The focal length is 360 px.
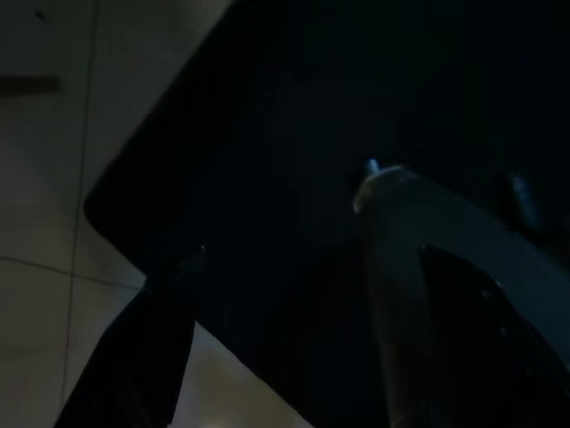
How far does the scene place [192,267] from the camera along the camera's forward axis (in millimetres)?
101

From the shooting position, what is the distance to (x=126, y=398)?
0.069 m

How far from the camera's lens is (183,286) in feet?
0.307

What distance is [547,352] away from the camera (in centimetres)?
6.6

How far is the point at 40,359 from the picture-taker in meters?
0.831

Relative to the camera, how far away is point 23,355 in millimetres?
828
